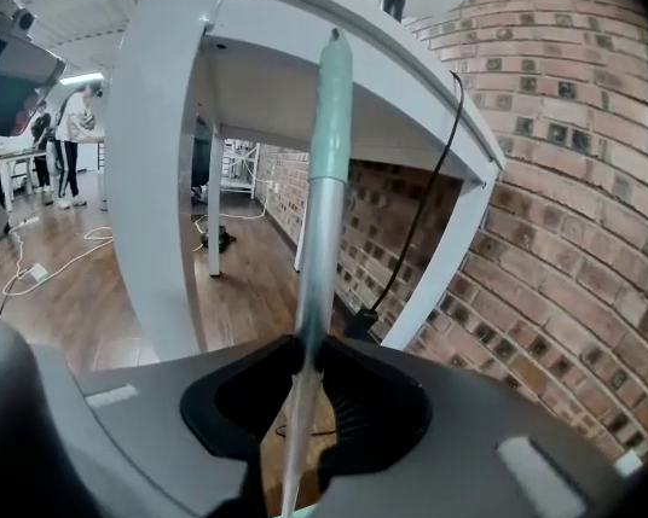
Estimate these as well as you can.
Prompt: camera to the spot at <324, 186> distance pls
Response: I'd estimate 91 millimeters.

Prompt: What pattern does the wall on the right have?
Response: brick, with scattered dark bricks

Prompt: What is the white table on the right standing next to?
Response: a brick wall

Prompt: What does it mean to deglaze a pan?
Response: loosening browned bits with liquid

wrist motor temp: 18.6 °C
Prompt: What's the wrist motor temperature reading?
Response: The wrist motor temperature reads 18.6 °C.

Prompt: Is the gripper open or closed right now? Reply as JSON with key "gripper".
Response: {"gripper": "closed"}

